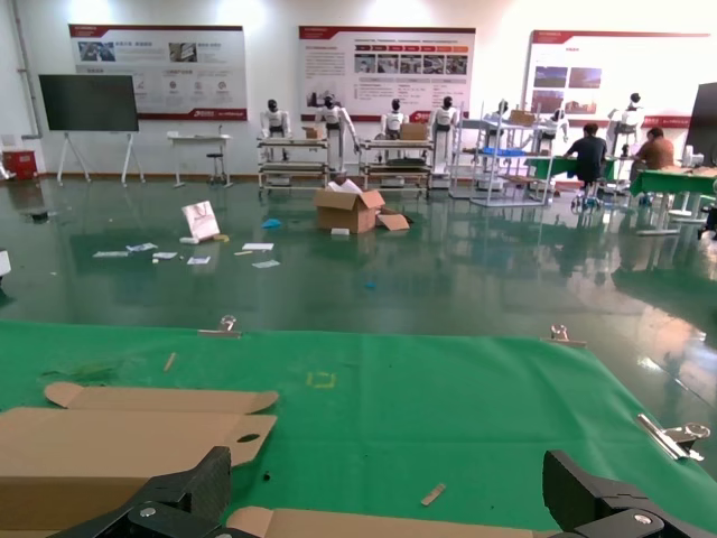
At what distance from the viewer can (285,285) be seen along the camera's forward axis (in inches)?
124.28

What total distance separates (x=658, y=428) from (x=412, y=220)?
4.748m

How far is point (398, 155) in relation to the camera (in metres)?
6.968

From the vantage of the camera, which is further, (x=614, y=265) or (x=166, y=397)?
(x=614, y=265)

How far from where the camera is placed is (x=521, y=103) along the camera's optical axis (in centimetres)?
658.1

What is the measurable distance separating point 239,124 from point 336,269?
404.0cm

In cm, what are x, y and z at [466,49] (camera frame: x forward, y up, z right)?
(639.7, 325.6, 155.0)

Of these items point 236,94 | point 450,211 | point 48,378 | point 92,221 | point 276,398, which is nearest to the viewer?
point 276,398

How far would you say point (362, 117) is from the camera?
22.559 feet

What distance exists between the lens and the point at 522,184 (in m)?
6.735

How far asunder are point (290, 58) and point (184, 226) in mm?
3240

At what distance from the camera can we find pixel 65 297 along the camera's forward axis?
2.839m

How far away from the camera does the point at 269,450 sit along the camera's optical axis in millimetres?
498

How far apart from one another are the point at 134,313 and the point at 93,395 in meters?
2.321

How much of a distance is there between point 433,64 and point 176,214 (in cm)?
423.8

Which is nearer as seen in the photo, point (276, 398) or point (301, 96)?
point (276, 398)

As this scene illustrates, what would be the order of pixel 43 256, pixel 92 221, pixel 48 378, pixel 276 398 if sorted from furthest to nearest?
pixel 92 221 → pixel 43 256 → pixel 48 378 → pixel 276 398

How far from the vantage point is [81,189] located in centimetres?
613.2

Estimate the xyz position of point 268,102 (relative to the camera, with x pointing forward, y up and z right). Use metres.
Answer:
(6.441, 2.491, -1.364)

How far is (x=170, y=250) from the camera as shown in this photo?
12.571 ft

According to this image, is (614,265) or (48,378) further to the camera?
(614,265)

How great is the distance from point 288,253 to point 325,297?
103.6cm

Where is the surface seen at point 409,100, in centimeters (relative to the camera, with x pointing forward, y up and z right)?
(661.6, 259.0, 73.3)
